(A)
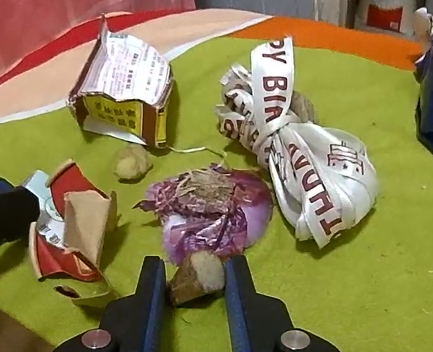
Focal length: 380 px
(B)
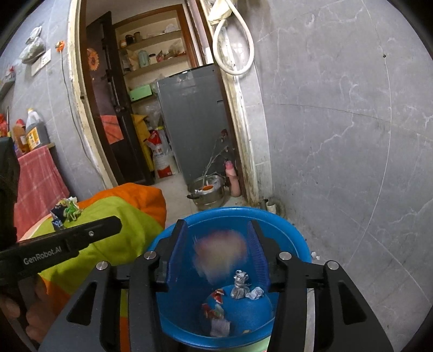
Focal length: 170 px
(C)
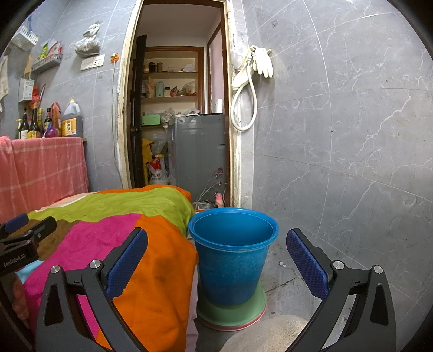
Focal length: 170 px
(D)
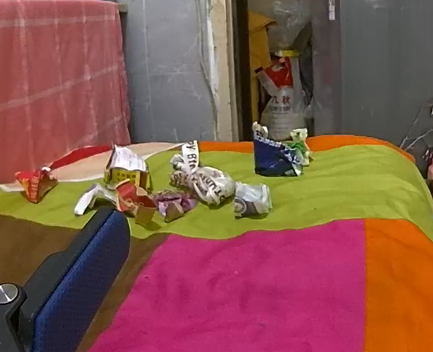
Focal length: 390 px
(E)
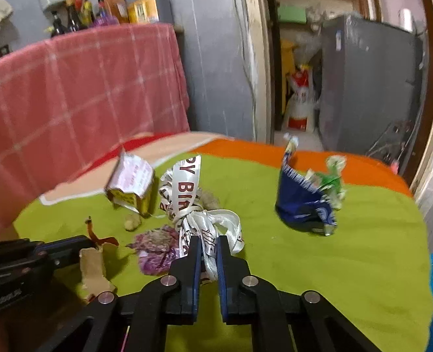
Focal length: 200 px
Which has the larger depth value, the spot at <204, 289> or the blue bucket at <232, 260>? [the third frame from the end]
the spot at <204, 289>
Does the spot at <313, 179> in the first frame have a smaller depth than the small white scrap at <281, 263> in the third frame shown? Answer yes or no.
yes
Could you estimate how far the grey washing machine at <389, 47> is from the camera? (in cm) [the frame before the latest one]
118.0 centimetres
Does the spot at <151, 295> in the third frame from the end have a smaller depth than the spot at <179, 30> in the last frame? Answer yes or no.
yes
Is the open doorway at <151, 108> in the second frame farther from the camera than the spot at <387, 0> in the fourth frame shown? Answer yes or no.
yes
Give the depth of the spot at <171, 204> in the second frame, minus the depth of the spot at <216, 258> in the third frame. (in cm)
82.3 centimetres
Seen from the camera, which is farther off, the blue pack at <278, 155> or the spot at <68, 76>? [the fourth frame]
the spot at <68, 76>
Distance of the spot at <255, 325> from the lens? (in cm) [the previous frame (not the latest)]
24.2 centimetres
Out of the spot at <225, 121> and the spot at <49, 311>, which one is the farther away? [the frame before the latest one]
the spot at <225, 121>
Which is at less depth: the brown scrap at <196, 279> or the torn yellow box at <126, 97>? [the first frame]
the brown scrap
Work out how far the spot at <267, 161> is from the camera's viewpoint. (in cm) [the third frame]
94.7 centimetres
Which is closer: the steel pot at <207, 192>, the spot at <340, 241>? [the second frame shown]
the spot at <340, 241>
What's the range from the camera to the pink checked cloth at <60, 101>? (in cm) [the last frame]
23.7 centimetres
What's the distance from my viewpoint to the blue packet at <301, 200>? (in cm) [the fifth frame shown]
15.1 centimetres
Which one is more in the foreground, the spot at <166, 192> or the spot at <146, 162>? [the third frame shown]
the spot at <166, 192>
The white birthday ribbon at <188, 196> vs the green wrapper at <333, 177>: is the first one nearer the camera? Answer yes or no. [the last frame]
yes
